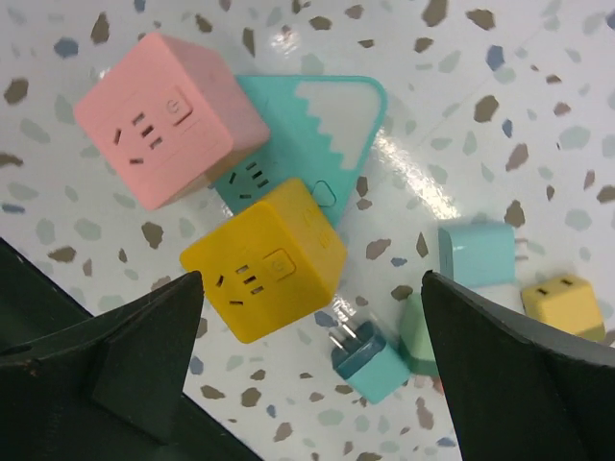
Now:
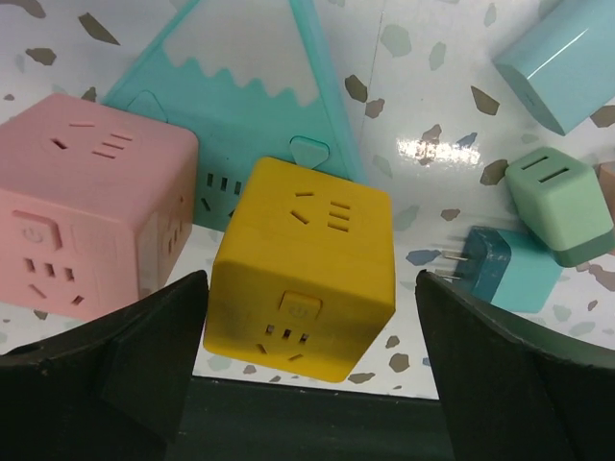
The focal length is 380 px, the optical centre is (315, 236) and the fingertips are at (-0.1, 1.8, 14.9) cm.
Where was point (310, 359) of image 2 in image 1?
[244, 311]
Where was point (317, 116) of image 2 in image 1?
[343, 179]
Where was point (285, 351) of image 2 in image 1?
[234, 293]
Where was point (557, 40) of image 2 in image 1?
[475, 237]
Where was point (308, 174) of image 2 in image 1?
[316, 205]
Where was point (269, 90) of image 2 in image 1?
[331, 147]
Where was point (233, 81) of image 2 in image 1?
[317, 127]
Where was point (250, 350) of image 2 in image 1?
[212, 276]
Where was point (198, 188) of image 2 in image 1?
[238, 165]
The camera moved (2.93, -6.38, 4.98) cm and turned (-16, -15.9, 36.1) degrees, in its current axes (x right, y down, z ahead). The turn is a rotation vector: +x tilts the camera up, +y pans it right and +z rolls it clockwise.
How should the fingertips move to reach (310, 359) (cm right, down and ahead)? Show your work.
Same point in image 1: (244, 311)
Lens distortion: small
Without the rotation = (244, 311) rotated by (16, 15.9, -36.1) degrees = (369, 204)
Disparity in y = 204 − 359 = -155 px
Pixels from centre = 204 − 236 = -32 px
Depth = (focal length × move down − pixels from centre × move ahead) ÷ disparity = (380 × (-6.38) − (-32) × 4.98) ÷ (-155) = (-2424.4 − (-159.36)) ÷ (-155) = -2265.04 ÷ (-155) = 14.6 cm
Right of the camera = (x − centre x) × depth ÷ focal length = (310 − 315) × 14.6 ÷ 380 = -0.2 cm
Down from the camera = (y − centre y) × depth ÷ focal length = (359 − 236) × 14.6 ÷ 380 = 4.7 cm
From the fingertips = (right, down, depth) − fingertips = (-0.2, 4.7, 14.6) − (-0.1, 1.8, 14.9) = (-0.1, 2.9, -0.3) cm
Is that point where the fingertips would close? maybe
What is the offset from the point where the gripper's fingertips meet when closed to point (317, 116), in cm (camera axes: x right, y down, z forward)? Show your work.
Same point in image 1: (343, 179)
Lens distortion: small
Without the rotation = (343, 179) rotated by (16, 15.9, -36.1) degrees = (373, 22)
Disparity in y = 22 − 116 = -94 px
Pixels from centre = 22 − 236 = -214 px
Depth = (focal length × move down − pixels from centre × move ahead) ÷ disparity = (380 × (-6.38) − (-214) × 4.98) ÷ (-94) = (-2424.4 − (-1065.72)) ÷ (-94) = -1358.68 ÷ (-94) = 14.5 cm
Right of the camera = (x − centre x) × depth ÷ focal length = (317 − 315) × 14.5 ÷ 380 = 0.1 cm
Down from the camera = (y − centre y) × depth ÷ focal length = (116 − 236) × 14.5 ÷ 380 = -4.6 cm
From the fingertips = (right, down, depth) − fingertips = (0.1, -4.6, 14.5) − (-0.1, 1.8, 14.9) = (0.2, -6.4, -0.4) cm
Is that point where the fingertips would close? no
